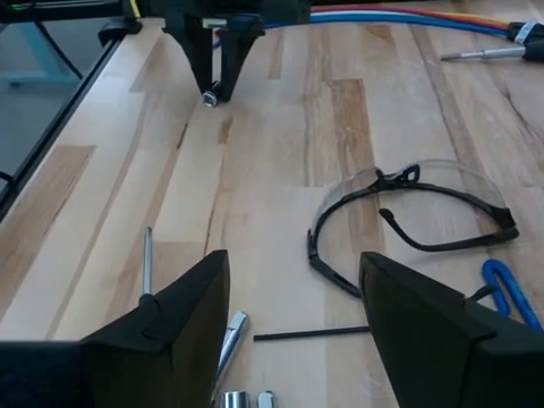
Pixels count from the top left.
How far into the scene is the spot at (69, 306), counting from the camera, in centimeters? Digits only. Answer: 25.2
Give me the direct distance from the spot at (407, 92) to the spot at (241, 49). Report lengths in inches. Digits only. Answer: 6.9
